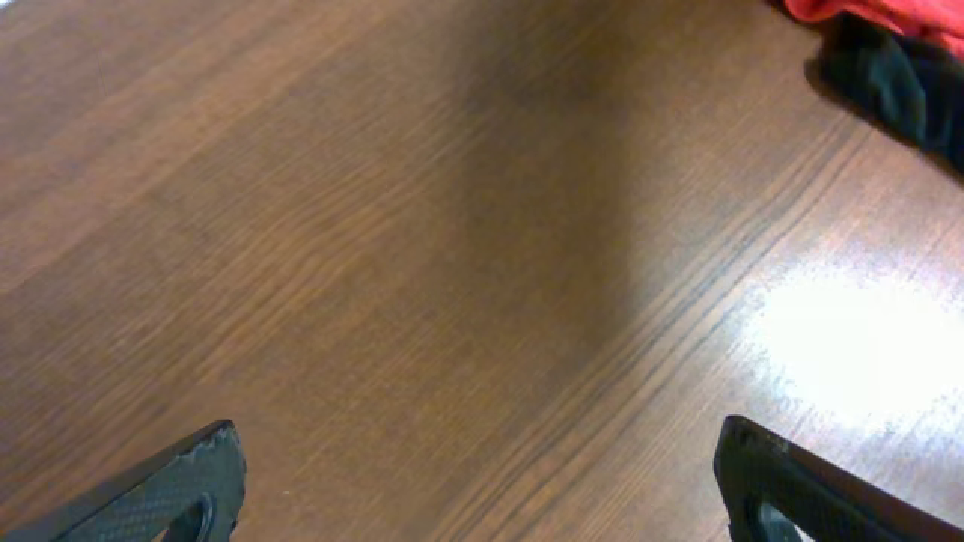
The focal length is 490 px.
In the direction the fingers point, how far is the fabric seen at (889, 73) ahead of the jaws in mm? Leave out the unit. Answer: 260
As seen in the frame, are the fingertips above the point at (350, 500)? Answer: yes
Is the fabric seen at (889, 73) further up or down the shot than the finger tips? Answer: up
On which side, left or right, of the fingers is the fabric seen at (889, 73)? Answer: right
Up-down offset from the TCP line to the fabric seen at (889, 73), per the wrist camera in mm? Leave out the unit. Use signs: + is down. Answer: -51
